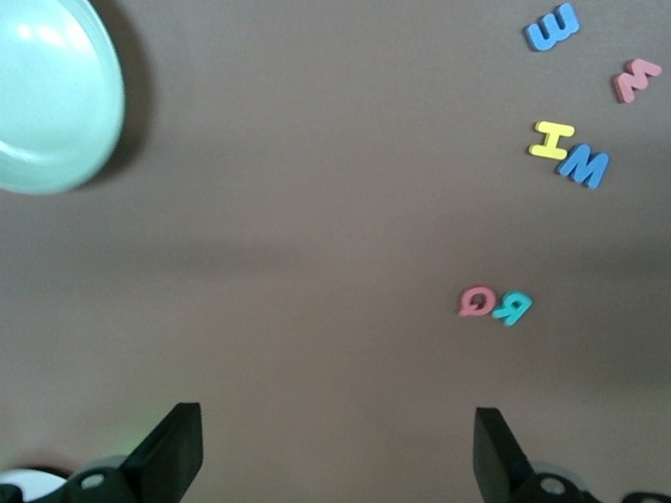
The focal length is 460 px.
If I slice the image with a vertical cut through the gripper, which piece, left or right, would not contain the blue letter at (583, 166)? left
If I widen the canvas only on the side where the blue letter lies relative to the gripper, do I extend the left or right edge? right
If I push the mint green plate at (51, 79) from its left side, will it move away from the centre or toward the centre of the photo? toward the centre
